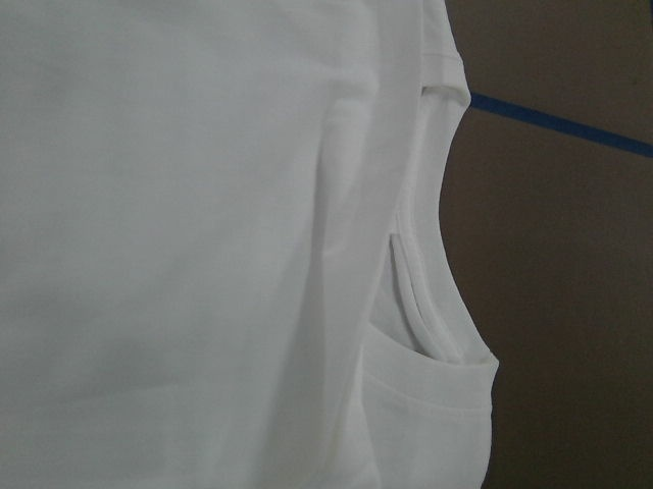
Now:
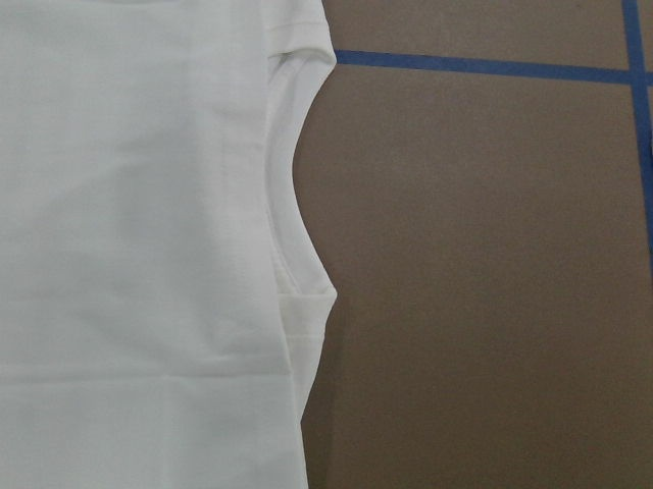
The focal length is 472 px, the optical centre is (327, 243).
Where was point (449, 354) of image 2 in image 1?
[581, 413]
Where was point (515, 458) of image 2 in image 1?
out of view
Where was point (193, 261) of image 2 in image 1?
[361, 330]
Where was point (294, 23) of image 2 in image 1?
[429, 51]
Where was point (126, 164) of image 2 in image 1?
[272, 204]
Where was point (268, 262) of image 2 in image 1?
[434, 329]
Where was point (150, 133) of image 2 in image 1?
[297, 166]
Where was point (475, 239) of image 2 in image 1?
[590, 301]
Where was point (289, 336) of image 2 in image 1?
[464, 412]
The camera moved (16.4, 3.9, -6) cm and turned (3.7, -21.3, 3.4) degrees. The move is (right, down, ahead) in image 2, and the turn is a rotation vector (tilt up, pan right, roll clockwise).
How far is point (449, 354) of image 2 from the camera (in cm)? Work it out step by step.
In image 1: (581, 413)
Lens distortion: small
With the camera's turn undone = (581, 413) rotated by (-3.7, 21.3, -3.4) degrees = (914, 492)
Disparity in x = 914 - 449 = 465 px
Pixels from centre = 914 - 327 = 587 px
Depth = (focal length * move right - pixels from centre * move ahead) / disparity = (472 * 16.4 - 587 * (-6)) / 465 = (7740.8 - (-3522)) / 465 = 11262.8 / 465 = 24.2 cm
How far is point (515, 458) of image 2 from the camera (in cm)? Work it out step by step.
In image 1: out of view, so can't triangulate
Depth by eye: about 22.9 cm
